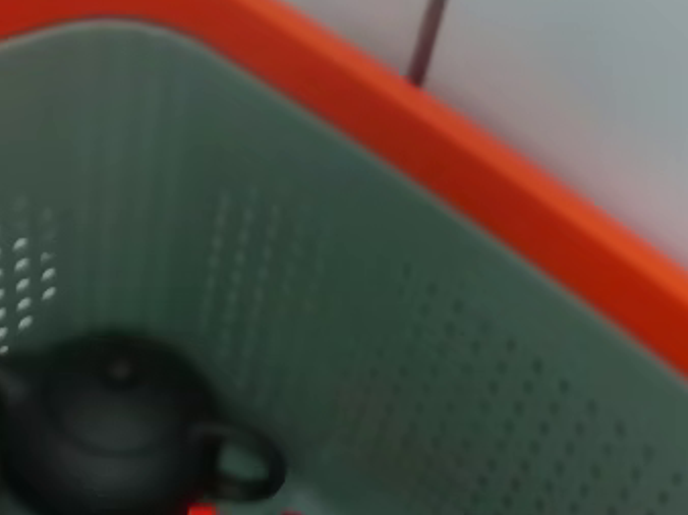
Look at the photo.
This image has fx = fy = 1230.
- How far from the camera would you say the black teapot located at (102, 428) is?
1) 945 mm
2) 438 mm
- 2
- How far from the camera would you say point (330, 434) is?
1) 2066 mm
2) 4335 mm
3) 469 mm
4) 984 mm
- 3
- How far from the camera would you say point (414, 469) is?
1) 234 mm
2) 446 mm
3) 849 mm
4) 123 mm
- 2
- How far from the camera would you say point (127, 167) is?
1) 791 mm
2) 421 mm
- 2
